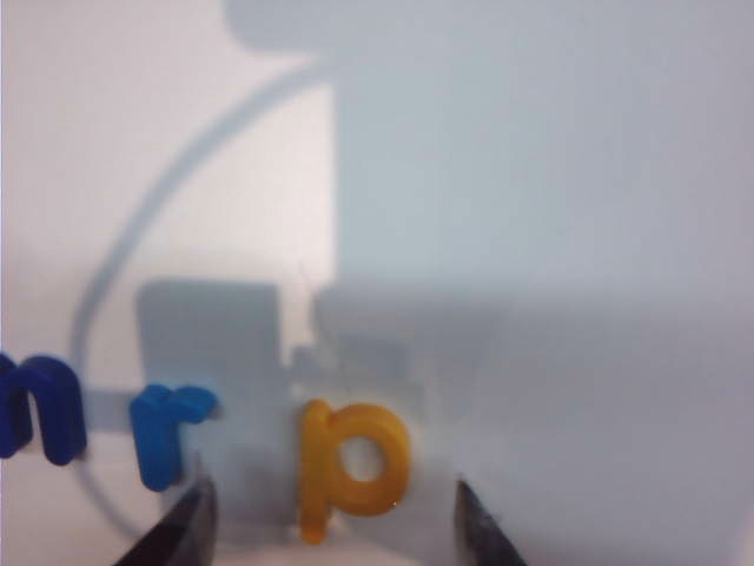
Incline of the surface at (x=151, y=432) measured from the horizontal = 5°
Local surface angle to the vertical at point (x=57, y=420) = 80°
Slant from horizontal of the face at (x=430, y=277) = 0°
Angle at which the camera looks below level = 70°
